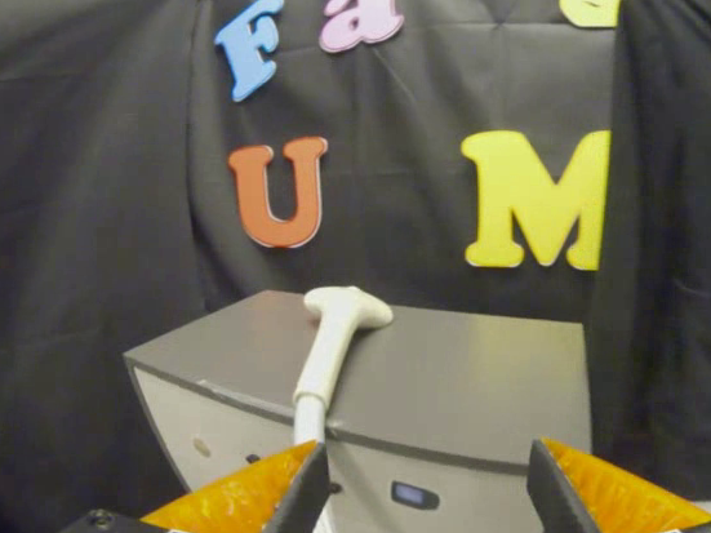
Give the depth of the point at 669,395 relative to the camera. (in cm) About 29.5cm from the camera.
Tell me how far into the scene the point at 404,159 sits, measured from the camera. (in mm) Close to 868mm.
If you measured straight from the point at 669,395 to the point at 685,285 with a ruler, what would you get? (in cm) Roughly 12.6cm.
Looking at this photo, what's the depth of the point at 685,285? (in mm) It's 283mm away.
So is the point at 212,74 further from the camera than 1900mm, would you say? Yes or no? no
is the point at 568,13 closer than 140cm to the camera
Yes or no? yes
